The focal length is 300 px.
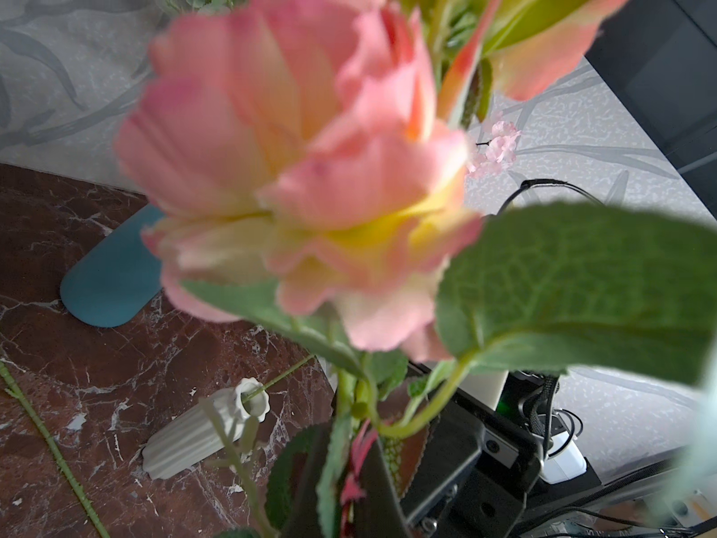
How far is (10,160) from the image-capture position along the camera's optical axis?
43.9 cm

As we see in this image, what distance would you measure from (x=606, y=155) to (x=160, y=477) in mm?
1024

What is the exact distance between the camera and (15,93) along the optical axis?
383 millimetres

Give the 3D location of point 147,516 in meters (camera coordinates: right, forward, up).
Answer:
(-0.262, 0.363, -0.286)

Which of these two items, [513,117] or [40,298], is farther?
[513,117]

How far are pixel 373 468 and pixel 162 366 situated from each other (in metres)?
0.522

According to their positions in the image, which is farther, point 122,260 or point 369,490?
point 122,260

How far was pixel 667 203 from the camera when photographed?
68.1 cm

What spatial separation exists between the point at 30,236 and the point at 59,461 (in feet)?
0.939

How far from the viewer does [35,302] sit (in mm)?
371

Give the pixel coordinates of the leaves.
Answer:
(584, 289)

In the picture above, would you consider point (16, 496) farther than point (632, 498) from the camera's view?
No

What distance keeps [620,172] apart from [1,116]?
3.715 feet

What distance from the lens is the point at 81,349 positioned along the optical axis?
0.391 meters

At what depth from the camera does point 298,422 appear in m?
0.674

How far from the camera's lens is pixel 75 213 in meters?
0.474

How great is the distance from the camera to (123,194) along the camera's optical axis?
57.5cm

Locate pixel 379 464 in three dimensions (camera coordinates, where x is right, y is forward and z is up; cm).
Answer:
(0.5, 7.5, -4.5)
